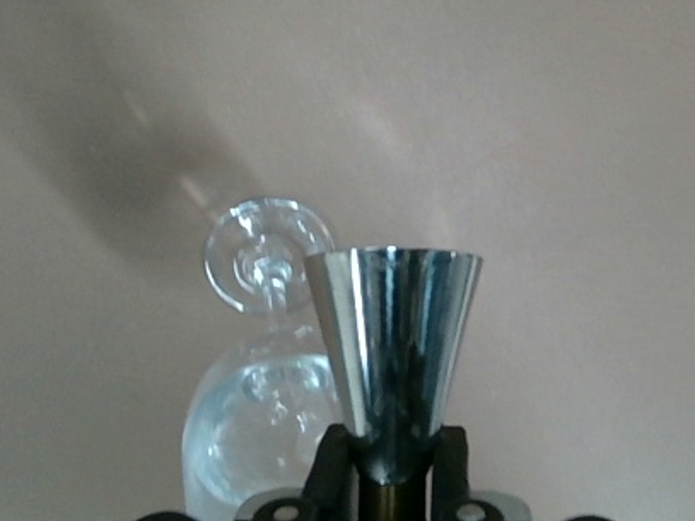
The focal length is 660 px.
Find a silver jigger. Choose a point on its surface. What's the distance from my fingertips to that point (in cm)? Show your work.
Where the fingertips would meet: at (394, 491), depth ≈ 16.4 cm
Silver jigger: at (390, 303), depth ≈ 12.8 cm
Forward = object depth - fingertip depth = 12.8 - 16.4 = -3.6 cm
Right of the fingertips ≈ 0.2 cm
Down from the fingertips ≈ -5.0 cm
Total distance = sqrt(forward^2 + right^2 + down^2) = sqrt((-3.6)^2 + 0.2^2 + (-5.0)^2) = 6.2 cm
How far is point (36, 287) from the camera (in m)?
0.335
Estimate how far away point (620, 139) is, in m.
0.388
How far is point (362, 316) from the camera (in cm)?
13.0
